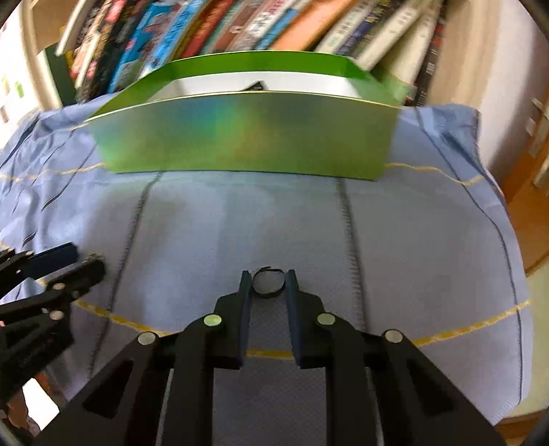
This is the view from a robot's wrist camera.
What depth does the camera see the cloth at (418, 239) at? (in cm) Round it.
15 cm
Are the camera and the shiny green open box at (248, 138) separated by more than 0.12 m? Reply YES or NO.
YES
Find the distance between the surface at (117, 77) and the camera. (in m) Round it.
0.26 m
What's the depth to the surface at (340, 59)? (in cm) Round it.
25 cm
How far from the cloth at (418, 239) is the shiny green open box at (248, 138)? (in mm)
153 mm
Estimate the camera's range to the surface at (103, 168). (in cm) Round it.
21 cm
